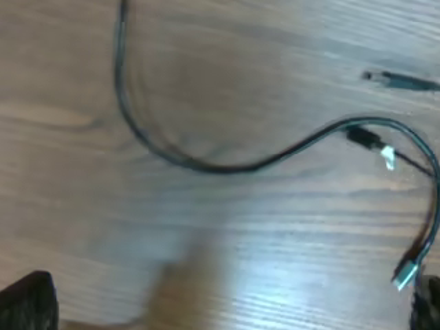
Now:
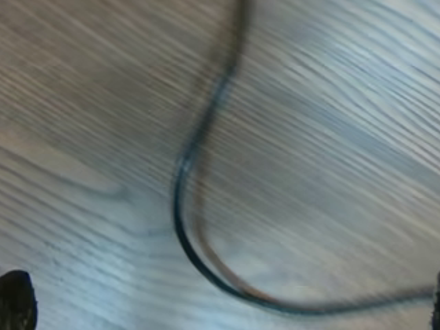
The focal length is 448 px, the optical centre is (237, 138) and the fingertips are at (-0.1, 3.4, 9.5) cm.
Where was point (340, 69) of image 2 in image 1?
out of view
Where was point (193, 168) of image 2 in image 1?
[135, 89]
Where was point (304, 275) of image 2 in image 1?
[240, 142]
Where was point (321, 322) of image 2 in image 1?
[263, 173]
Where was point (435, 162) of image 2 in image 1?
[302, 28]
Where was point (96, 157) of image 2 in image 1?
[71, 102]
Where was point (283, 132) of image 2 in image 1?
[186, 42]
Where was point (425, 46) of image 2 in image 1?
out of view
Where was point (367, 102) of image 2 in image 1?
[236, 0]
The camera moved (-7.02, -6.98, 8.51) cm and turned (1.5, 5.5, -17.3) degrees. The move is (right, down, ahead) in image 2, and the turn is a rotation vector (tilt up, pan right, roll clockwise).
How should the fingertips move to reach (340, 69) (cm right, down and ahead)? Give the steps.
In image 1: out of view, so can't triangulate
Estimated depth: about 22.9 cm
Right of the camera = (x - centre x) * depth / focal length = (340 - 237) * 22.9 / 448 = 5.3 cm
Down from the camera = (y - centre y) * depth / focal length = (69 - 138) * 22.9 / 448 = -3.5 cm
From the fingertips = (right, down, depth) - fingertips = (5.3, -3.5, 22.9) - (-0.1, 3.4, 9.5) = (5.4, -6.9, 13.4) cm
Would closing now pinch that exact spot? no
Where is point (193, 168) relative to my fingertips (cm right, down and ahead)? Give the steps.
In image 1: (135, 89)
Lens distortion: small
Corrected for the turn = (135, 89) rotated by (-1.5, -5.5, 17.3) degrees = (108, 64)
Shift in y = 64 - 168 = -104 px
Pixels from centre = 64 - 138 = -74 px
Depth = (focal length * move down - pixels from centre * move ahead) / shift = (448 * (-6.98) - (-74) * 8.51) / (-104) = (-3127.04 - (-629.74)) / (-104) = -2497.3 / (-104) = 24.0 cm
Right of the camera = (x - centre x) * depth / focal length = (193 - 237) * 24.0 / 448 = -2.4 cm
Down from the camera = (y - centre y) * depth / focal length = (168 - 138) * 24.0 / 448 = 1.6 cm
From the fingertips = (right, down, depth) - fingertips = (-2.4, 1.6, 24.0) - (-0.1, 3.4, 9.5) = (-2.3, -1.8, 14.5) cm
Would closing now pinch that exact spot? no
